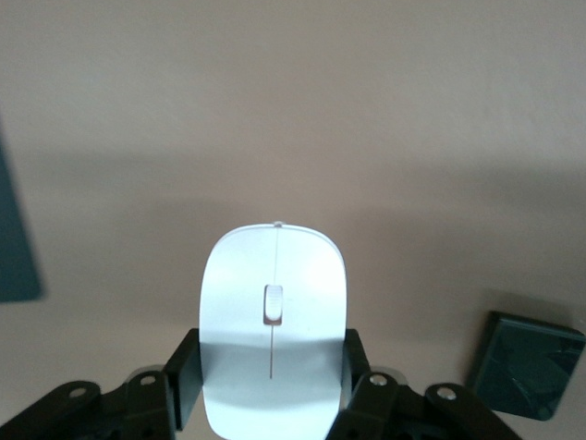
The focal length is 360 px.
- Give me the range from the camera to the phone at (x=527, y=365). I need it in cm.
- 29.2 cm
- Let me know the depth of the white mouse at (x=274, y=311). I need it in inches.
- 5.3 in
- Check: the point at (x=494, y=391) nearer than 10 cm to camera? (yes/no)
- No
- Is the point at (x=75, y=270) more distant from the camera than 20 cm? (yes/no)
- Yes
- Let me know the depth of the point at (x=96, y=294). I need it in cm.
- 32.2 cm
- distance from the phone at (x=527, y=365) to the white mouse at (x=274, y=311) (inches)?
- 10.6 in
